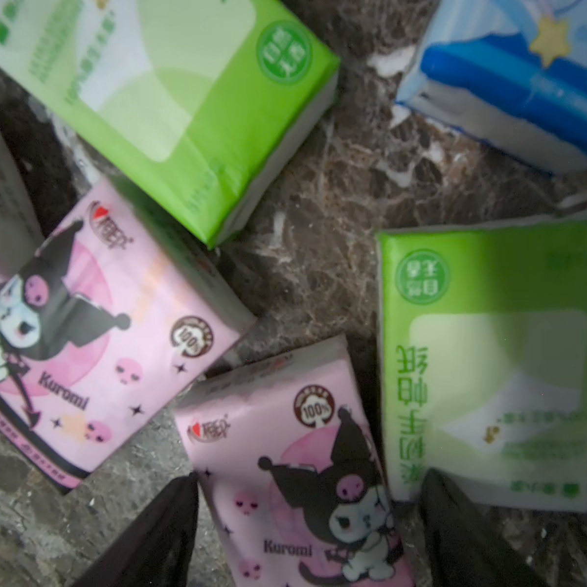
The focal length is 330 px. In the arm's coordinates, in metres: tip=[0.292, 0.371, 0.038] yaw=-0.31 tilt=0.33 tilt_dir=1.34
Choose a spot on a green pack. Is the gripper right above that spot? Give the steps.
Green pack: at (485, 366)
Going straight down, the gripper lands at: (307, 487)
Error right in the picture ≈ 0.044 m
Error up in the picture ≈ 0.037 m
Picture right, in the arm's axes = (cos(yaw), sin(yaw)) = (cos(-0.31), sin(-0.31)) = (0.952, -0.305)
Picture up, in the arm's axes = (-sin(yaw), cos(yaw)) = (0.305, 0.952)
Move = error right * picture right + error up * picture up = 0.044 * (0.952, -0.305) + 0.037 * (0.305, 0.952) = (0.053, 0.022) m
New position = tip + move = (0.292, 0.371) + (0.053, 0.022) = (0.345, 0.393) m
Distance to move = sqrt(0.053^2 + 0.022^2) = 0.057 m
Lined up (within 0.02 m)? 0.057 >= 0.02, so no
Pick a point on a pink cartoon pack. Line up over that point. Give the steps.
Pink cartoon pack: at (271, 507)
Going straight down, the gripper lands at: (307, 487)
Error right in the picture ≈ -0.010 m
Error up in the picture ≈ -0.003 m
Picture right, in the arm's axes = (cos(yaw), sin(yaw)) = (cos(-0.31), sin(-0.31)) = (0.952, -0.305)
Picture up, in the arm's axes = (-sin(yaw), cos(yaw)) = (0.305, 0.952)
Move = error right * picture right + error up * picture up = -0.010 * (0.952, -0.305) + (-0.003) * (0.305, 0.952) = (-0.010, 0.000) m
New position = tip + move = (0.292, 0.371) + (-0.010, 0.000) = (0.282, 0.371) m
Distance to move = sqrt((-0.010)^2 + 0.000^2) = 0.010 m
Already lined up (within 0.02 m)? 0.010 < 0.02, so yes
